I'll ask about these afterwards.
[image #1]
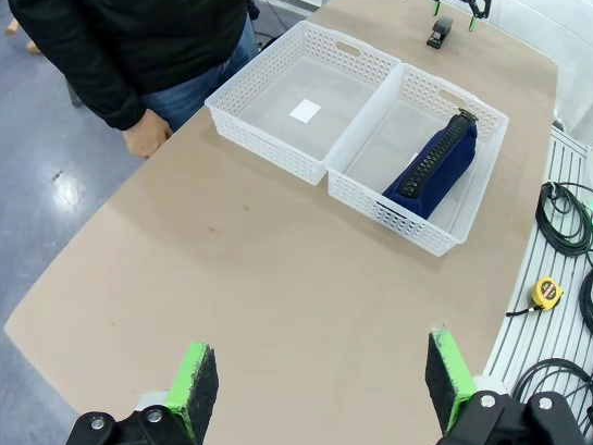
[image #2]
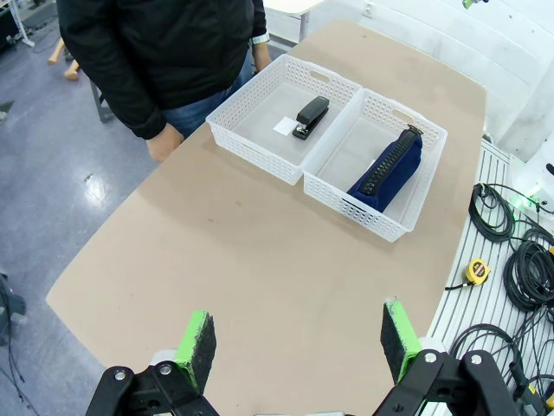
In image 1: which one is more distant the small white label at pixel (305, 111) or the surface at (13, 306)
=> surface at (13, 306)
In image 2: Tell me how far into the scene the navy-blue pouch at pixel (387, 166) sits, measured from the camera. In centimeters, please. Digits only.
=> 51.6
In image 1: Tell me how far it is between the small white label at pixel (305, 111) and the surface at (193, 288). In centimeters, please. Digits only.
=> 35.4
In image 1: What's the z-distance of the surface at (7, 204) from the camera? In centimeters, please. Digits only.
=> 153.4
